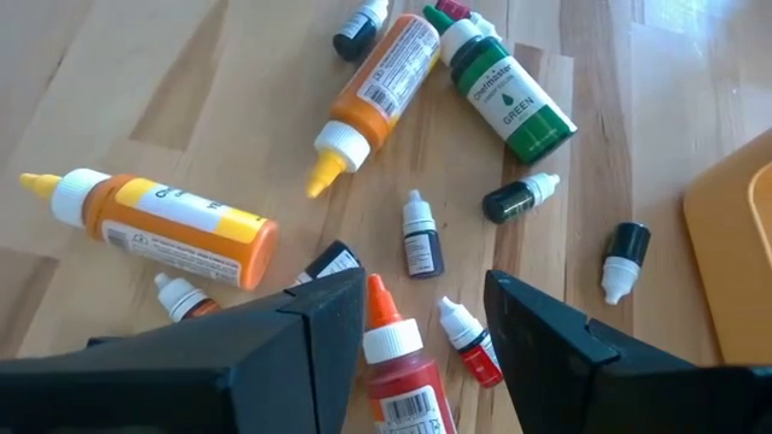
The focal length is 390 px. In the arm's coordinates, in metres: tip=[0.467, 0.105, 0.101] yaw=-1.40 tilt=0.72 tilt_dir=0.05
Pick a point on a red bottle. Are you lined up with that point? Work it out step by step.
Red bottle: pixel (397, 361)
Spot straight below the gripper: (397, 316)
Offset right in the picture ≈ 0.000 m
Offset up in the picture ≈ -0.019 m
Picture right, in the arm's axes = (cos(yaw), sin(yaw)) = (cos(-1.40), sin(-1.40)) = (0.170, -0.985)
Picture up, in the arm's axes = (-sin(yaw), cos(yaw)) = (0.985, 0.170)
Move = offset right × picture right + offset up × picture up = 0.000 × (0.170, -0.985) + (-0.019) × (0.985, 0.170) = (-0.019, -0.003) m
Target = tip + move = (0.467, 0.105) + (-0.019, -0.003) = (0.448, 0.102) m
Length of the move = √((-0.019)² + (-0.003)²) = 0.019 m
Lined up (within 0.02 m)? 0.019 < 0.02, so yes
